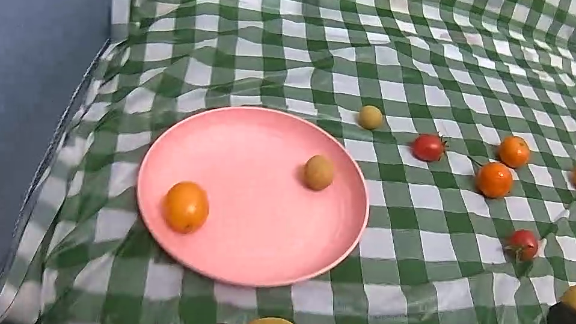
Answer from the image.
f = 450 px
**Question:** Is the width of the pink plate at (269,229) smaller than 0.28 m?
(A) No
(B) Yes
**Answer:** B

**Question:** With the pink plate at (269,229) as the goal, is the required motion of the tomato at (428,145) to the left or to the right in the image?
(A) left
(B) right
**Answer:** A

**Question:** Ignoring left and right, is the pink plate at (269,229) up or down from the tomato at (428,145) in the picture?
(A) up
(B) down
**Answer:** B

